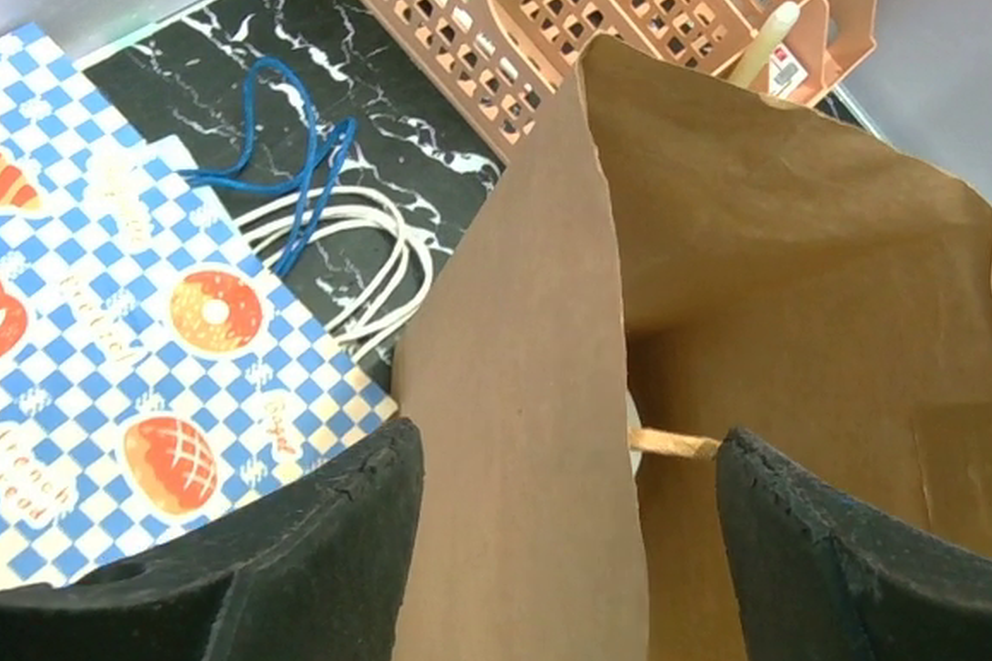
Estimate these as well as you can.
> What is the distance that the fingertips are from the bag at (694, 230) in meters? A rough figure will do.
0.13 m.
